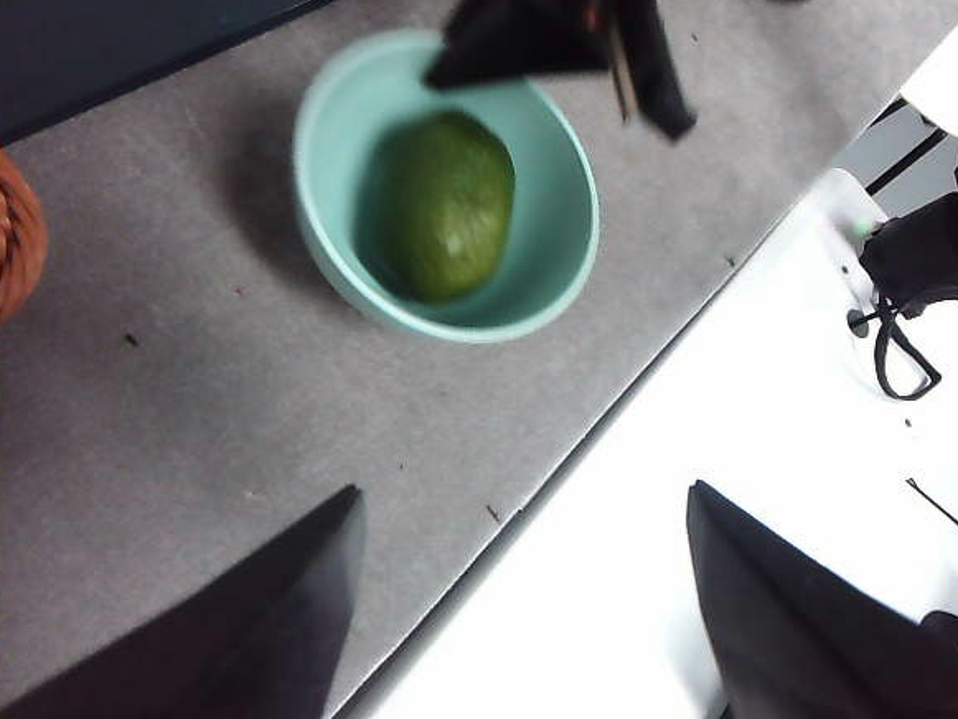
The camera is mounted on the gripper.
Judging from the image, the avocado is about 76mm long.
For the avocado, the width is 52mm.
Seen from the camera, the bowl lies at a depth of 319mm.
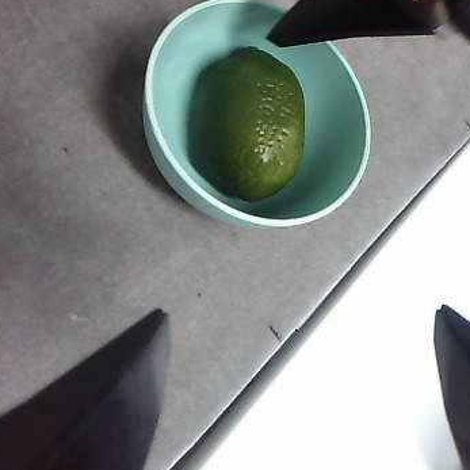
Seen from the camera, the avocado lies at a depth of 303mm.
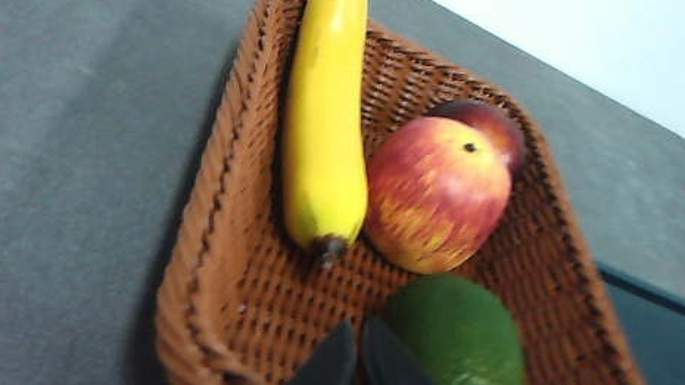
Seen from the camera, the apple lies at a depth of 300mm.
